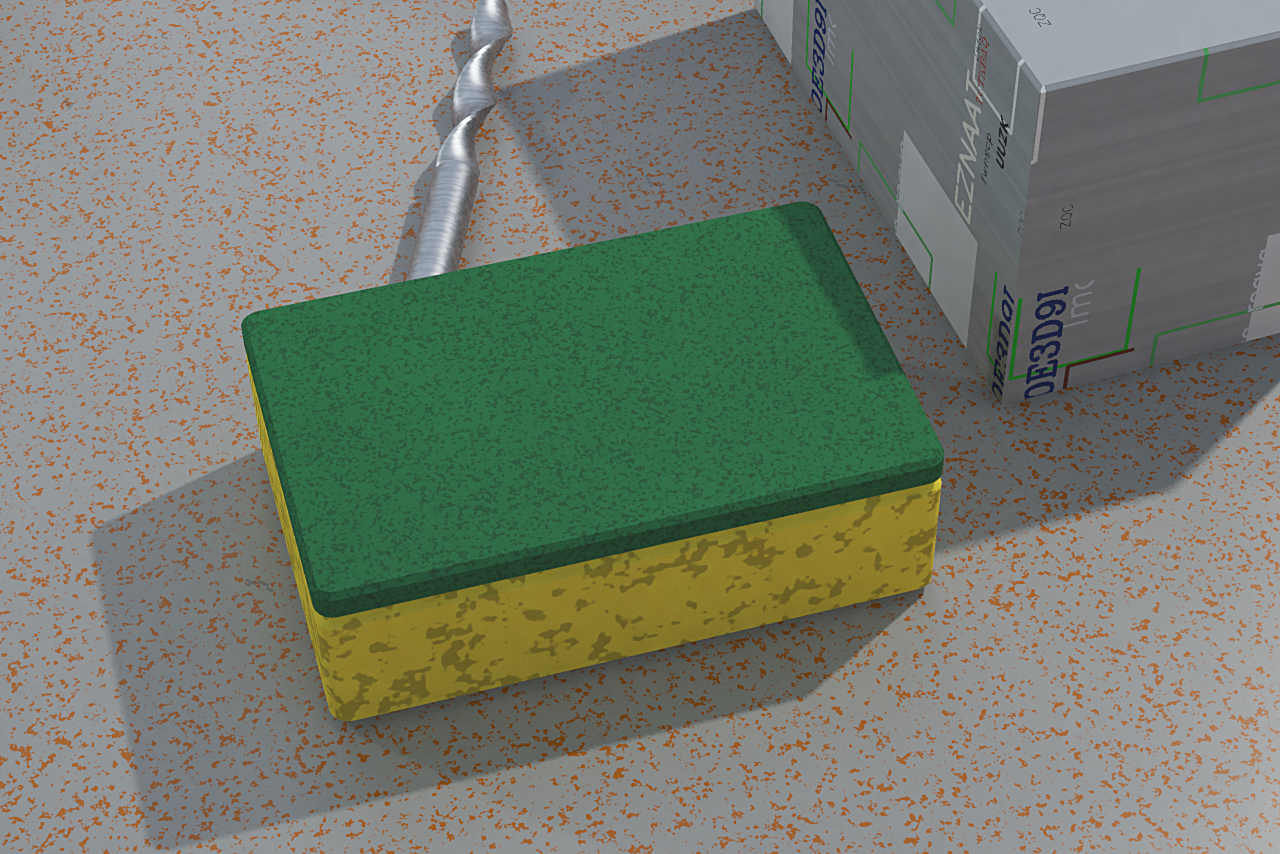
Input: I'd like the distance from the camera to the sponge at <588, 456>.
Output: 42.3 cm
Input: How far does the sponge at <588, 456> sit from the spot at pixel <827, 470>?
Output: 3.9 cm
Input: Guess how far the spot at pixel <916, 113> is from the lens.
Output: 48.1 cm
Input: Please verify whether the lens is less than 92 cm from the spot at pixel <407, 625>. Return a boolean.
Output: true
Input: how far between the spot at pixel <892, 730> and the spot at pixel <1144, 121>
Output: 11.0 cm
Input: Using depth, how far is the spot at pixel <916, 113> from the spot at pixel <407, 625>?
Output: 14.3 cm
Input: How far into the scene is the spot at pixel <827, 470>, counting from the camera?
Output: 42.1 cm
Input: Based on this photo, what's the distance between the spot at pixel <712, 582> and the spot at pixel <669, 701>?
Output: 2.1 cm
